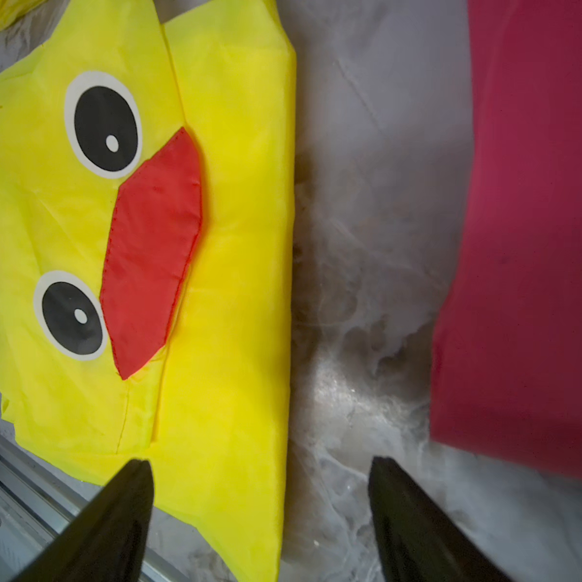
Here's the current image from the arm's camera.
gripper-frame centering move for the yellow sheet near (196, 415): 1.3 in left / 1.3 in down
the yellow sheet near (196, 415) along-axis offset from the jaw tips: 2.0 in
